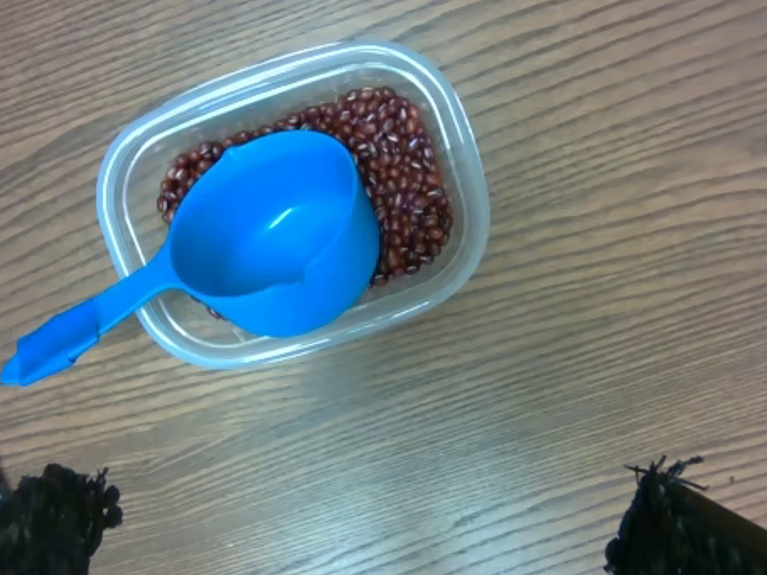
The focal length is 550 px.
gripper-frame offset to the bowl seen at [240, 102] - left: 2.2 inches / up: 2.0 inches / forward: 6.8 inches
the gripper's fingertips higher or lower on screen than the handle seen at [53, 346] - lower
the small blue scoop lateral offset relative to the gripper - left: 1.9 inches
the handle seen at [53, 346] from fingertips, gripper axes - left: 5.1 inches / down: 1.6 inches / forward: 4.8 inches
